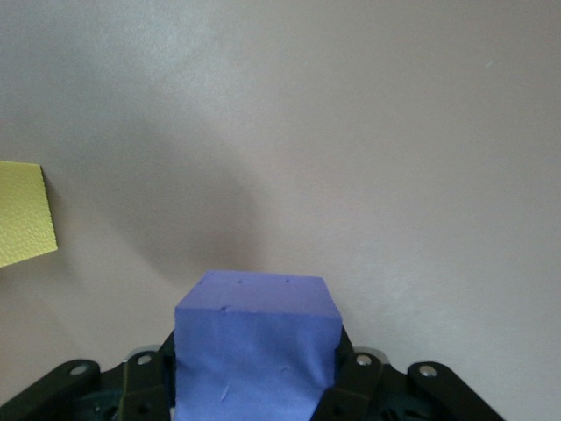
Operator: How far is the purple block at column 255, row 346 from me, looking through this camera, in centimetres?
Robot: 12.0 cm
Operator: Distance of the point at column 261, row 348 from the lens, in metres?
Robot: 0.121 m
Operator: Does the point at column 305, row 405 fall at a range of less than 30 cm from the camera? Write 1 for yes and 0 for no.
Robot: 1
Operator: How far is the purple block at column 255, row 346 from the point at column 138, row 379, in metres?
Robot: 0.039 m
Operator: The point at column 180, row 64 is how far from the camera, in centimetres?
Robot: 23.1 cm
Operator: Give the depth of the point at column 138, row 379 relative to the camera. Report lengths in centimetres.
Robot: 10.1 cm
